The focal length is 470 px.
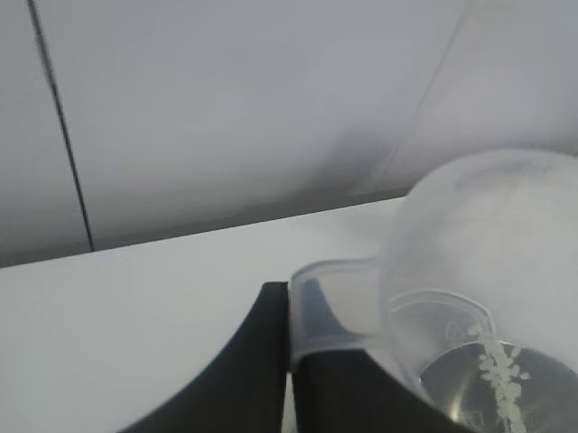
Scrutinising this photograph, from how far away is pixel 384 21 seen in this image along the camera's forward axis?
1.450ft

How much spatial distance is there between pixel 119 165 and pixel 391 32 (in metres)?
0.303

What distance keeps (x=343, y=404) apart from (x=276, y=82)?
1.399 ft

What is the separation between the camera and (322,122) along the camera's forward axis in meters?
0.545

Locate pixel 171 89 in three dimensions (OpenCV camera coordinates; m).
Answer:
(-0.112, -0.104, 0.425)

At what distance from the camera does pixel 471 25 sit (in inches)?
19.69

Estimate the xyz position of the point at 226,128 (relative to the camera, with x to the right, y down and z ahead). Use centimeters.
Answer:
(-7.2, -8.0, 49.4)

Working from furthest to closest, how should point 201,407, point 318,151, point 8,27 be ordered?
point 318,151 → point 8,27 → point 201,407

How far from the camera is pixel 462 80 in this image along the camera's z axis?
1.893ft

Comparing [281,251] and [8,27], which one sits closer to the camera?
[8,27]

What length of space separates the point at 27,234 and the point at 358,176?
16.44 inches

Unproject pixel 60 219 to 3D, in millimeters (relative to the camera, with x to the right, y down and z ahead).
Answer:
(-253, 17, 507)

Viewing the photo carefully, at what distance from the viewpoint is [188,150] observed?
1.634 ft

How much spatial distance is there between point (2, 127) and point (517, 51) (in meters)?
0.558

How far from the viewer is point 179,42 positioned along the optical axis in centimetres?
38.9

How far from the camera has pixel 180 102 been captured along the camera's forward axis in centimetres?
44.1

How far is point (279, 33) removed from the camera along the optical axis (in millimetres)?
417

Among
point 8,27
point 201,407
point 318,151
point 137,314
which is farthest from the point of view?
point 318,151

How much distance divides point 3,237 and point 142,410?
256mm

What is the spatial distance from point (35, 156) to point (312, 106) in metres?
0.279

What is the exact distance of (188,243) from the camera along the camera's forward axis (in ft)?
1.623

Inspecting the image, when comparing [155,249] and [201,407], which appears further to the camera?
[155,249]

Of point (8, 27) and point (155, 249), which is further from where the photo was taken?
point (155, 249)
